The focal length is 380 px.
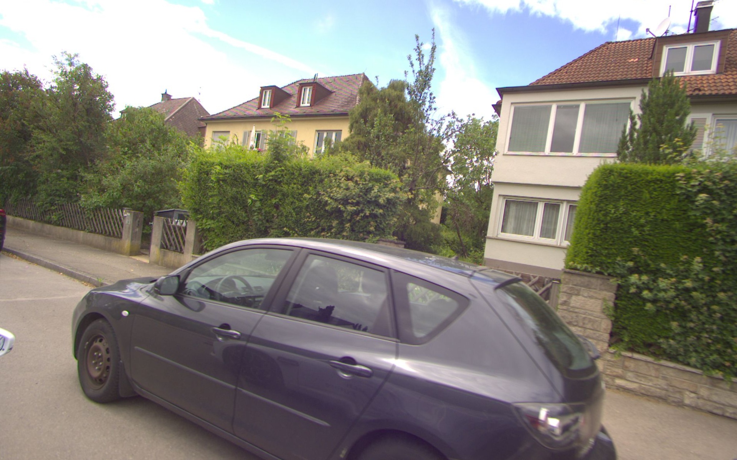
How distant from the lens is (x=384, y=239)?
6.09m

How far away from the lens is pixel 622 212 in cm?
438

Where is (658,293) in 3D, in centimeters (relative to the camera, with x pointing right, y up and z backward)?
(323, -57, -424)

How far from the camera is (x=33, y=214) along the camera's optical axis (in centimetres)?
1373

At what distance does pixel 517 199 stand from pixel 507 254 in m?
1.82

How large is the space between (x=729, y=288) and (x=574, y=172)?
28.4 feet

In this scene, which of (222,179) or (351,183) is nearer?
(351,183)

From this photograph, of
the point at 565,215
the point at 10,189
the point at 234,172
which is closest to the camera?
the point at 234,172

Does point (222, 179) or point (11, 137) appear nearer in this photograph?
point (222, 179)

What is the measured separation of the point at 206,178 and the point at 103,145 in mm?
7471

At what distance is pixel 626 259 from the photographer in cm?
439

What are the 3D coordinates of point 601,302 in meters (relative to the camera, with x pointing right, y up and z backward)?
(2.78, -0.72, -4.54)

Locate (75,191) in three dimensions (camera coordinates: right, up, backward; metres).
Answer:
(-9.67, 1.56, -12.45)

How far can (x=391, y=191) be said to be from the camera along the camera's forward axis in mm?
6392

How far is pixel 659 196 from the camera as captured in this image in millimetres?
4222

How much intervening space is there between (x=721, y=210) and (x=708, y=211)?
0.33 feet

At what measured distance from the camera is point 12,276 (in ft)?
22.4

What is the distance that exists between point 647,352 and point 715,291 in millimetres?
934

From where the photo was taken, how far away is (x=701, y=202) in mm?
4003

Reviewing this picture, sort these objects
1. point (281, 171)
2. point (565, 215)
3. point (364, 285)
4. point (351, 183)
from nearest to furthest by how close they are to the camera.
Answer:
point (364, 285), point (351, 183), point (281, 171), point (565, 215)

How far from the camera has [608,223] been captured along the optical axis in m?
4.48

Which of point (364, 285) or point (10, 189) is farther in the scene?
point (10, 189)

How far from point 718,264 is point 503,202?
9.24 metres
